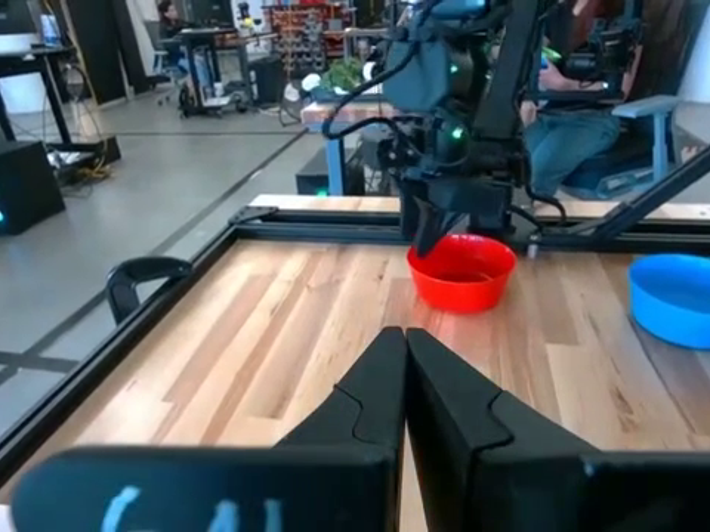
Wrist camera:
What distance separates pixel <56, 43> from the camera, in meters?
3.824 meters
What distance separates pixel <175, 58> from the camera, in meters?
5.016 meters
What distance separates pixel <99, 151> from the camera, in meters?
3.895 meters
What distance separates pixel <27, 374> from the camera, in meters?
1.812 meters
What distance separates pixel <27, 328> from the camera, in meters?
2.088 meters
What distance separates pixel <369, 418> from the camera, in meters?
0.064 meters
